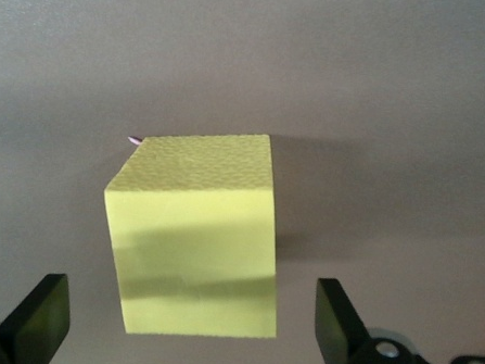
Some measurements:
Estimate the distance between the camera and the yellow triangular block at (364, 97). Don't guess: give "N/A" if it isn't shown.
N/A
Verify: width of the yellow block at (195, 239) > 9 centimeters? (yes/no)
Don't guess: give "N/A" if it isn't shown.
no
